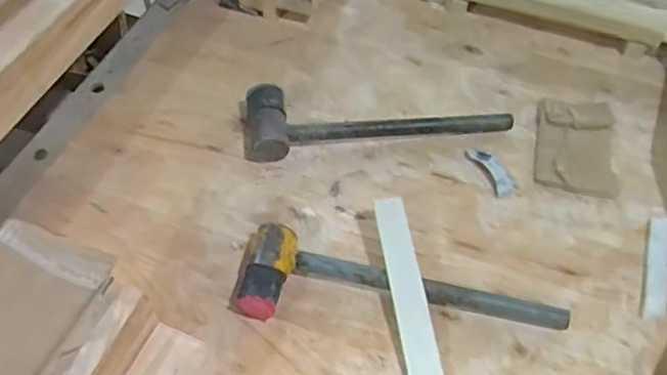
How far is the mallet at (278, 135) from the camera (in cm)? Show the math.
Opposite edges: (243, 121), (514, 121)
True size ≈ 35.0 cm
Size in pixels = 514 − 243 = 271 px
Focal length ≈ 610 px
Distance = focal length × true size / size in pixels = 610 × 35.0 / 271 = 78.8 cm
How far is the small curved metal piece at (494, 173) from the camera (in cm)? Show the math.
Opposite edges: (475, 149), (510, 195)
True size ≈ 7.1 cm
Size in pixels = √((510 − 475)² + (195 − 149)²) = 58 px
Distance = focal length × true size / size in pixels = 610 × 7.1 / 58 = 74.7 cm
